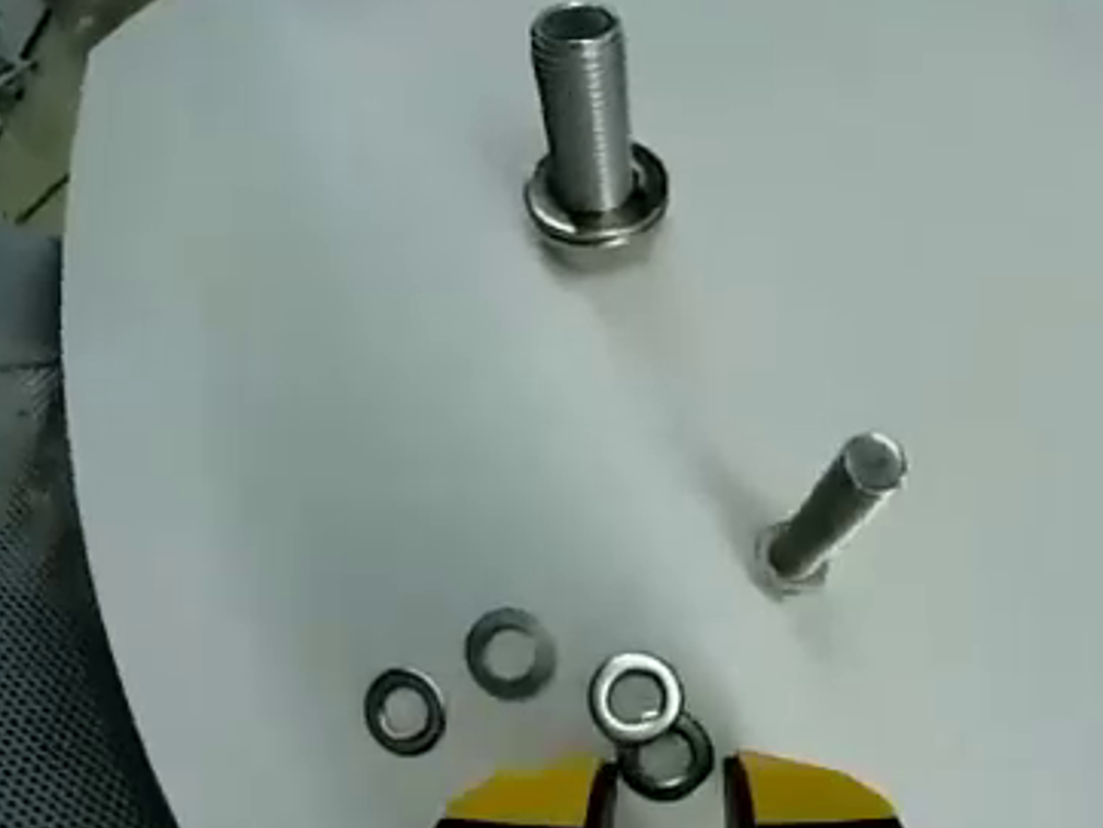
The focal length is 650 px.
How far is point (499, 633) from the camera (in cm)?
13.0
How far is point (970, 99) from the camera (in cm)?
18.4
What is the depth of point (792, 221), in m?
0.163
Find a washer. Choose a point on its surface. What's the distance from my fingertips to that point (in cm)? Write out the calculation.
Where the fingertips would meet: pixel (695, 740), depth ≈ 12.8 cm
Washer: pixel (508, 621), depth ≈ 13.0 cm
Ahead = object depth − fingertip depth = 13.0 − 12.8 = 0.2 cm
Right of the fingertips ≈ -3.9 cm
Down from the fingertips ≈ -2.5 cm
Total distance = √(ahead² + right² + down²) = √(0.2² + (-3.9)² + (-2.5)²) = 4.6 cm
